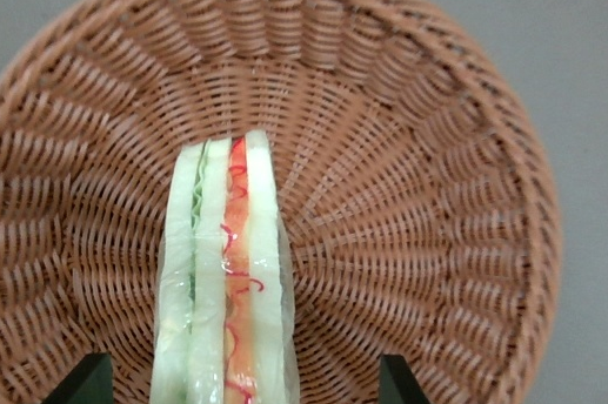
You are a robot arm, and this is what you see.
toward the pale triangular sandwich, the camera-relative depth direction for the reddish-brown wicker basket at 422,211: closer
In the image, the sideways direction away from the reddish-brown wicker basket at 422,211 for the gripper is left.
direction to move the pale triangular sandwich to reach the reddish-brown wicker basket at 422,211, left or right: right
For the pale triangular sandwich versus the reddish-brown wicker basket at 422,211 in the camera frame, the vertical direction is down.
